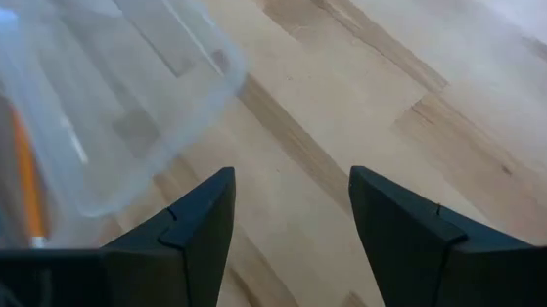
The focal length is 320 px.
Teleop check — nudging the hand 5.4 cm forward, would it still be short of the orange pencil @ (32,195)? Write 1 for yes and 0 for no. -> 1
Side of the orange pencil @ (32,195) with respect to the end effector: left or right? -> left
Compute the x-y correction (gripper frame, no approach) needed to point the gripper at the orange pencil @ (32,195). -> 17.0 cm to the left; 5.8 cm down
